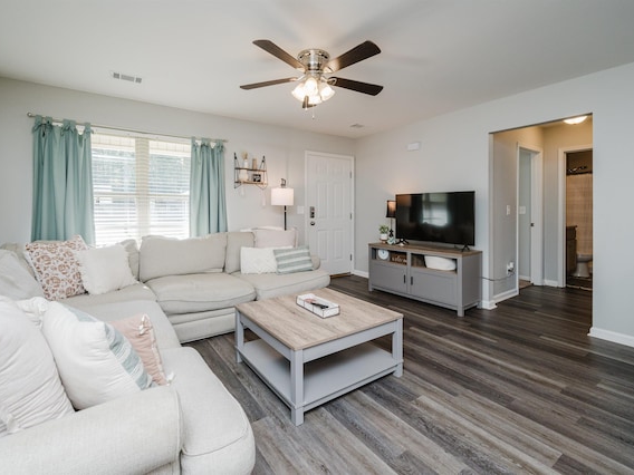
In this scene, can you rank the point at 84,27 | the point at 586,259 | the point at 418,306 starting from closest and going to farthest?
the point at 84,27 → the point at 418,306 → the point at 586,259

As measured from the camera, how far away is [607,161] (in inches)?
116

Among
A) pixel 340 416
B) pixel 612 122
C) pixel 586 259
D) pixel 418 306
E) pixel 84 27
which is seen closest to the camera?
pixel 340 416

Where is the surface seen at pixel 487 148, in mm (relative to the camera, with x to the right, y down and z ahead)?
(2023, -1059, 3831)

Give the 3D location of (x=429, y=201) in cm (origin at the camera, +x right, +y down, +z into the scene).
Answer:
(148, -48, 425)

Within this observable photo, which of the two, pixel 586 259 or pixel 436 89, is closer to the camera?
pixel 436 89

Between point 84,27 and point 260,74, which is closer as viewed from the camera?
point 84,27

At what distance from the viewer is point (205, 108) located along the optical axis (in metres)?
3.95

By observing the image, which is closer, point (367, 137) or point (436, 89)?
point (436, 89)

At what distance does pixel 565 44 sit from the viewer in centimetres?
249

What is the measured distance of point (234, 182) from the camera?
4393 mm

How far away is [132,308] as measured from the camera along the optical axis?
226 cm

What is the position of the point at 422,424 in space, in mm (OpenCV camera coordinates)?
(588, 1045, 1793)

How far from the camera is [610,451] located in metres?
1.60

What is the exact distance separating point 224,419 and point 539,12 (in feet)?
9.57

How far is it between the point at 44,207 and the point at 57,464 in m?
3.35

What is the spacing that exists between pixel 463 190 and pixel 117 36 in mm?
3885

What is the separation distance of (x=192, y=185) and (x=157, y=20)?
2110 millimetres

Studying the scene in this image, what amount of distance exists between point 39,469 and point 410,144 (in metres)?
4.85

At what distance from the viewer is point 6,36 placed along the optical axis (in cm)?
231

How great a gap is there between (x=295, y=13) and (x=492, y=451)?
2765mm

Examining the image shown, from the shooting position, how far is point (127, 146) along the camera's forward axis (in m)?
3.69

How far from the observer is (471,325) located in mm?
3326
